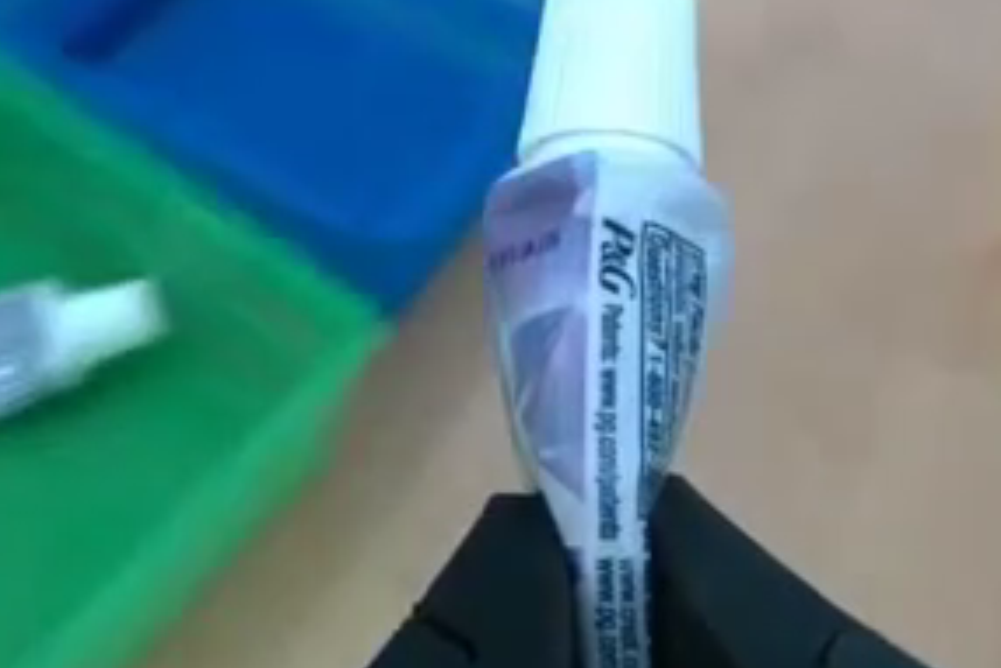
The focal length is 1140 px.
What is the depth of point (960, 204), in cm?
33.5
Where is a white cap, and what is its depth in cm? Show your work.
Location: (610, 75)
Edges: (538, 62), (696, 65)
Span in the image = √((696 - 538)² + (65 - 62)²) = 158 px
Physical span ≈ 1.6 cm
Depth = focal length · physical span / span in the image = 1140 · 1.6 / 158 = 11.5 cm
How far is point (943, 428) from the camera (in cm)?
29.1
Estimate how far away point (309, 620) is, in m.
0.256
